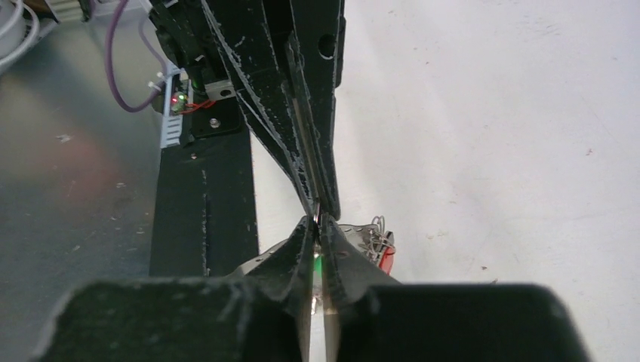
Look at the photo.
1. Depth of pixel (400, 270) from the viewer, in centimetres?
The depth is 34.3 centimetres.
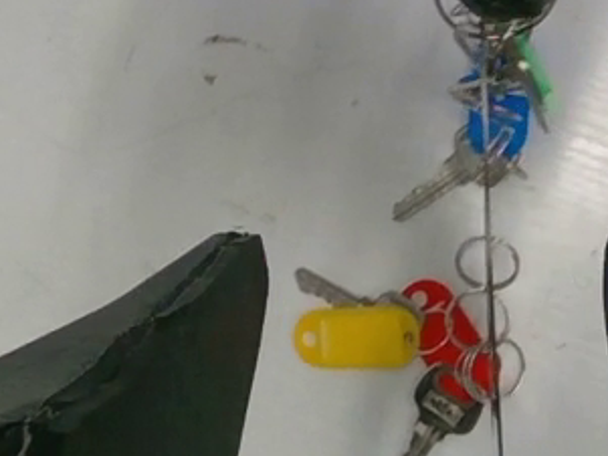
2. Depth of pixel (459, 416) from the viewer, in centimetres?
The depth is 32.0 centimetres.
